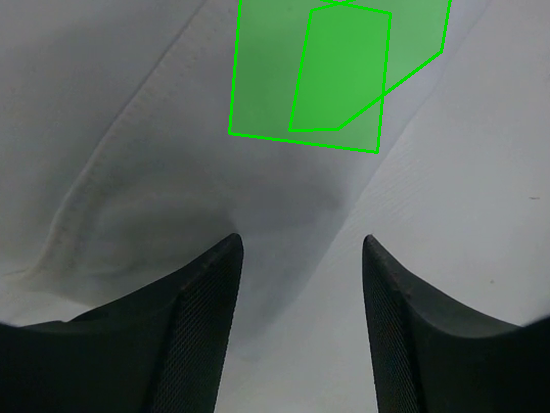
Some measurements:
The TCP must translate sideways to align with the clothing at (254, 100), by 16 millimeters to the left.
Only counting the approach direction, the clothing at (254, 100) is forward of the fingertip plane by 37 millimeters.
